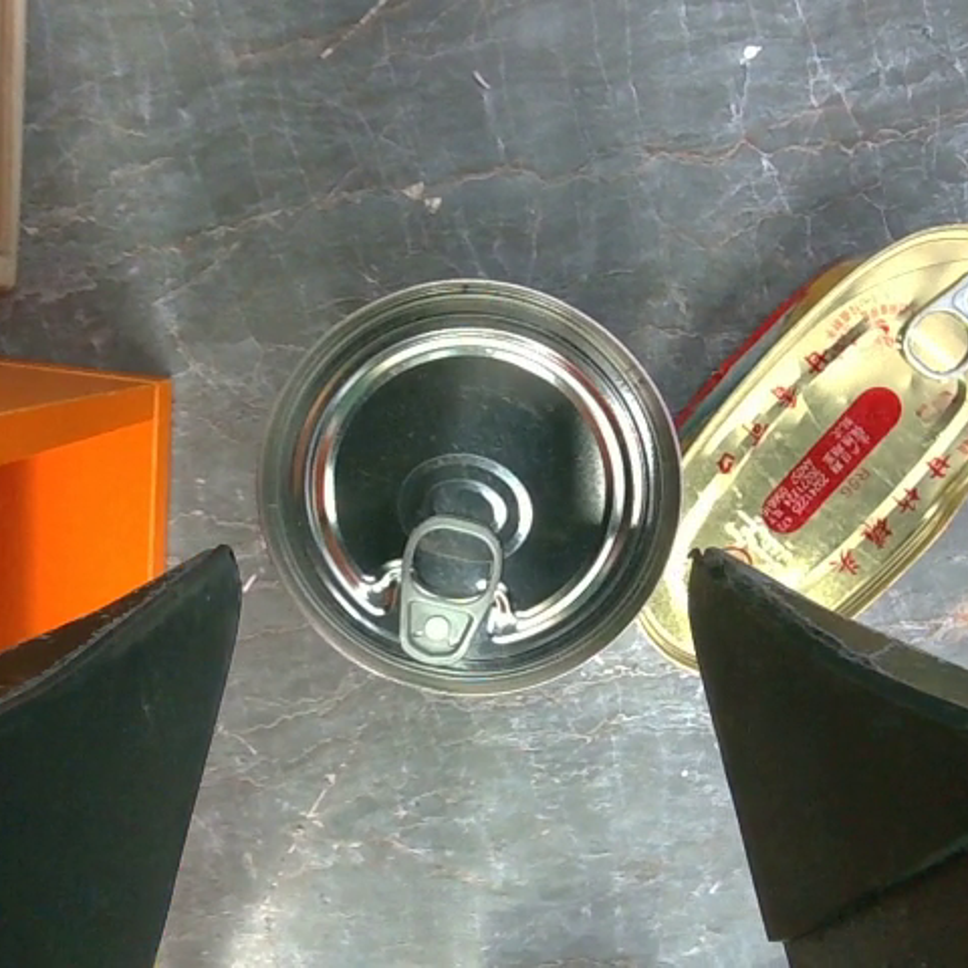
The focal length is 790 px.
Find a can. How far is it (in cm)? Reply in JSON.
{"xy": [472, 462], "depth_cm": 16.1}
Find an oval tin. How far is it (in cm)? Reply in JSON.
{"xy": [898, 382], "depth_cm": 21.8}
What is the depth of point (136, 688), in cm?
10.4
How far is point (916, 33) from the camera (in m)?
0.235
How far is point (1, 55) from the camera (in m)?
0.237
